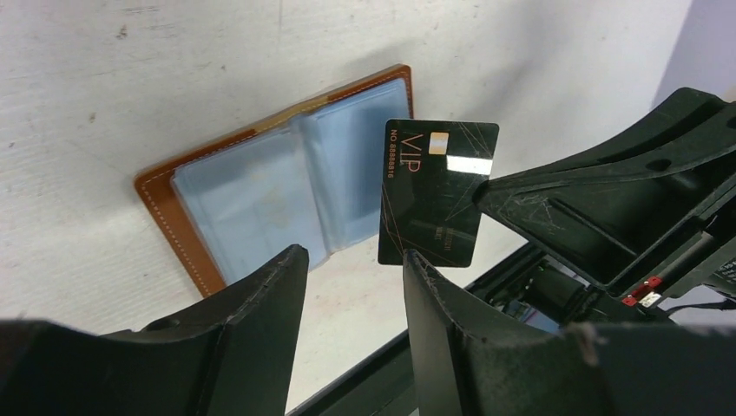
how far apart the surface at 430,92 and the surface at 525,16 4.1 in
how far apart the surface at 341,203 and the surface at 213,363 6.5 in
how far apart the surface at 735,240 and the surface at 314,116 7.9 in
From the camera's point of view, which is nearer: the surface at 341,203 or the surface at 525,16? The surface at 341,203 is closer to the camera.
depth from camera for the surface at 735,240 Around 6.4 in.
Depth-wise, which is further back, the surface at 213,363 or the surface at 430,92? The surface at 430,92, I'd say.
From the viewpoint of this shot, is the surface at 222,151 under 10 in away? Write 1 for yes and 0 for no. 1
